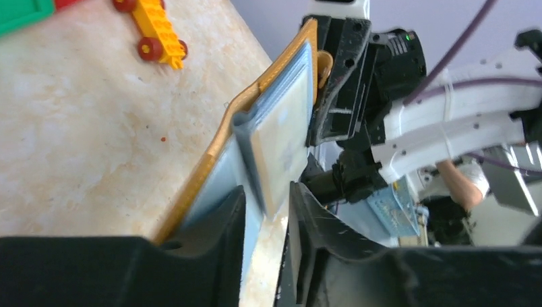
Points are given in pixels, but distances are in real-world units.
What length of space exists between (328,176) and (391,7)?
0.398 metres

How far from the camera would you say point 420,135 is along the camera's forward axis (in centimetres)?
43.9

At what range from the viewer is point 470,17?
23.89 inches

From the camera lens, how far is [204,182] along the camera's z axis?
0.098 metres

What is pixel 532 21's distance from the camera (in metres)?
0.595

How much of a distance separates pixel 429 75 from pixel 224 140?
1.022 ft

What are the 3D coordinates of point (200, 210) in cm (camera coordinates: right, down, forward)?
(-2.4, 1.9, 9.9)

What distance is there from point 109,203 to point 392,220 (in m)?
0.837

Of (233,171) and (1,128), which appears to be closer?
(233,171)

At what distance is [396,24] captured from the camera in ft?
2.106

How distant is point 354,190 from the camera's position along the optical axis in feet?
1.632

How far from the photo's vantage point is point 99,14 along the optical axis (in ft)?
1.036

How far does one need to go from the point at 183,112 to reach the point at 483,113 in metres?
0.387

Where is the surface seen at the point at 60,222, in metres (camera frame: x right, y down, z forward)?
(-0.157, 0.052, 0.215)

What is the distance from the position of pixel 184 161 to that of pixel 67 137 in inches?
4.85

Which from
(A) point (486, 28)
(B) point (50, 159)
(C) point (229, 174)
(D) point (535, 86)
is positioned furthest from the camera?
(A) point (486, 28)

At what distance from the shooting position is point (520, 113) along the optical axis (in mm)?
371

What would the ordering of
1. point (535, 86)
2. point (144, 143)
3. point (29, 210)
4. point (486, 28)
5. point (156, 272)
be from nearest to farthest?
1. point (156, 272)
2. point (29, 210)
3. point (144, 143)
4. point (535, 86)
5. point (486, 28)

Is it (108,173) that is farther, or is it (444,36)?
(444,36)

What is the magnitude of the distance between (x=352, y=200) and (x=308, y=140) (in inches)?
13.77

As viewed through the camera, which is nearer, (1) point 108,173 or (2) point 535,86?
(1) point 108,173

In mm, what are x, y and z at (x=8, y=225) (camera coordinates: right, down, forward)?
(-173, 48, 191)

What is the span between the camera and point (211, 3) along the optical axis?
0.540 metres
